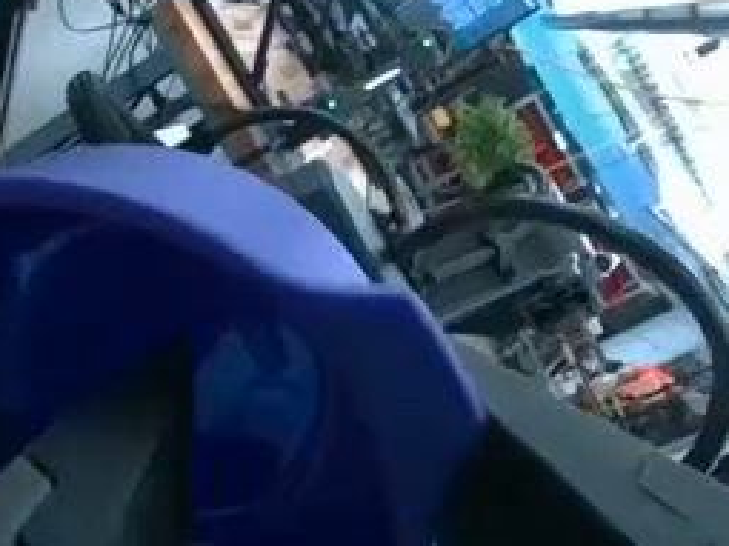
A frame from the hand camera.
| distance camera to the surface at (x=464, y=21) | 3.31 meters |
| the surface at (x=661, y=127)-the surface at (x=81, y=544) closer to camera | The surface at (x=81, y=544) |
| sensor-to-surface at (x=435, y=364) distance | 0.08 meters |
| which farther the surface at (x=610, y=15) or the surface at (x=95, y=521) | The surface at (x=610, y=15) |
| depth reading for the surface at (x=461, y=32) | 3.32 meters |
